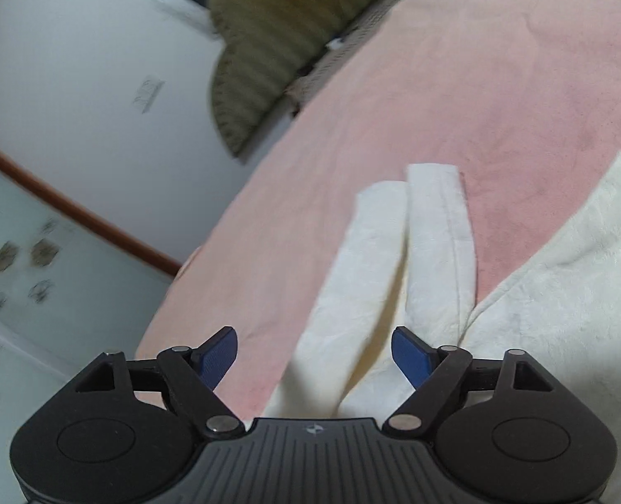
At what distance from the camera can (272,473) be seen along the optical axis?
0.04 meters

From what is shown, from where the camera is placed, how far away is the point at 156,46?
3.480ft

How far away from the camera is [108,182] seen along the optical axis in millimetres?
1396

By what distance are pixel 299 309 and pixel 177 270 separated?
5.440 ft

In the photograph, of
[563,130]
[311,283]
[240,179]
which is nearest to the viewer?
[563,130]

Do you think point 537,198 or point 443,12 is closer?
point 537,198

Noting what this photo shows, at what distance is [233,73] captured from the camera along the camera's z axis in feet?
3.76

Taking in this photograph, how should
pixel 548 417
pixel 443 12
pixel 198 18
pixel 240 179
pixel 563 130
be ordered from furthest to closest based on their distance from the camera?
pixel 240 179 → pixel 198 18 → pixel 443 12 → pixel 563 130 → pixel 548 417

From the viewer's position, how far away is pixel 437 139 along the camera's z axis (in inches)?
7.99

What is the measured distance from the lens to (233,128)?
4.230 ft

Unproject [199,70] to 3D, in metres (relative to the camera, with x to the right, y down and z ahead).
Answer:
(-0.493, -0.811, 1.163)

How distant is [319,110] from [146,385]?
1.614 feet

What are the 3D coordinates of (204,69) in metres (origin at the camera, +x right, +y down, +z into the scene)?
(-0.473, -0.813, 1.164)

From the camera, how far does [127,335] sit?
1240 mm

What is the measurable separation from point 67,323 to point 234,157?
1.09 meters

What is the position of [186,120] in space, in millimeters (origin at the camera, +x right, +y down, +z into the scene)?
(-579, -616, 1287)

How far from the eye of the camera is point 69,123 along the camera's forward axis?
3.835 ft

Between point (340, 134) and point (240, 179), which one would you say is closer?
point (340, 134)

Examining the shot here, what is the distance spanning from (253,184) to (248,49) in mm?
902

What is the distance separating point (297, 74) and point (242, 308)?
116.0 centimetres

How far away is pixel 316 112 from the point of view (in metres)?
0.48

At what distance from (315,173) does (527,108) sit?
244mm
